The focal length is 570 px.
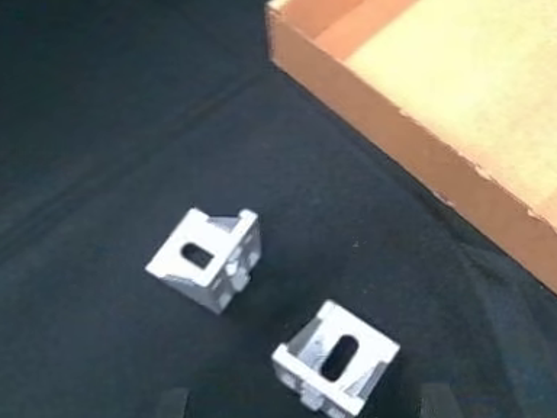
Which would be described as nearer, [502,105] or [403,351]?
[403,351]

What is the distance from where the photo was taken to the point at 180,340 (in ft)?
0.80

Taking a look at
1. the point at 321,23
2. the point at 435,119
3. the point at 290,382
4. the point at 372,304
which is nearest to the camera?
the point at 290,382

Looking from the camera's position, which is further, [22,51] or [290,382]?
[22,51]

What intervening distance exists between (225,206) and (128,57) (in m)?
0.11

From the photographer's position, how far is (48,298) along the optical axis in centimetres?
25.1

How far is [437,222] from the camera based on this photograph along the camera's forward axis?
26.5cm

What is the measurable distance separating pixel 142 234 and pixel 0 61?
13.8 centimetres

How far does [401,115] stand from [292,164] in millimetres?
59

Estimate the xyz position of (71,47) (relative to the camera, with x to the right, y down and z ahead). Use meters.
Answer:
(-0.115, -0.090, 0.315)

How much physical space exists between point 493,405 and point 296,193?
124 mm

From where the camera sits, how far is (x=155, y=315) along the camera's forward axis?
9.74 inches

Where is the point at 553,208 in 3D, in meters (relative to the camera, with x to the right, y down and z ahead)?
(0.127, 0.000, 0.266)

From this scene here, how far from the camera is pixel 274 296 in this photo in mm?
251

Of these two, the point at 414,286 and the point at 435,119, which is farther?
the point at 435,119

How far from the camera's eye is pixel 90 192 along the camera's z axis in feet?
0.90

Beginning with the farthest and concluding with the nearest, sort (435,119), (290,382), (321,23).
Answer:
(321,23), (435,119), (290,382)

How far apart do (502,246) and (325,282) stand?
0.08m

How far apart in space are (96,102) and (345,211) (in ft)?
0.47

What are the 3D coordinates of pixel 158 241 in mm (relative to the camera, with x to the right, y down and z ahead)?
(-55, 15, 263)

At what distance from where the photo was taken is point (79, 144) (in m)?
0.29

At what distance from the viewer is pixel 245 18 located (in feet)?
1.06

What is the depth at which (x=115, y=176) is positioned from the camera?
0.28m
